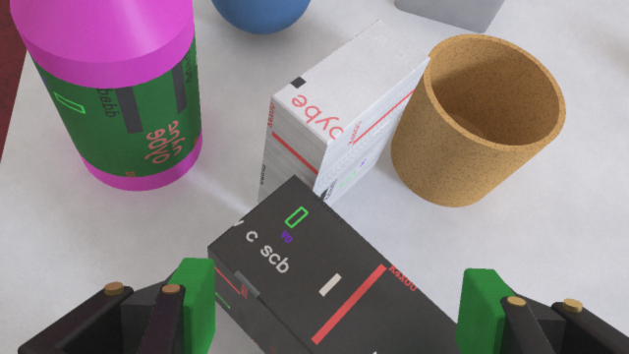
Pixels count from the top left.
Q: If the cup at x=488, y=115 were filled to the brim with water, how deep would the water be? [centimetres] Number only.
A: 6
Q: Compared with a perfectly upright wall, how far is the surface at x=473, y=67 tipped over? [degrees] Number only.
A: 3
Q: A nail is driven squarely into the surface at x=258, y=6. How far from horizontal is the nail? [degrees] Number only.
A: 12
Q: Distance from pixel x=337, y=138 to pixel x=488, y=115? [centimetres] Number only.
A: 15
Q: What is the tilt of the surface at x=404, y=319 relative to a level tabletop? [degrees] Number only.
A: 0
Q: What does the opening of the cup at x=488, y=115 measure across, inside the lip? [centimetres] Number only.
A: 7
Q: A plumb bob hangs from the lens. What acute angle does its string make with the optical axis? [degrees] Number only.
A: 31
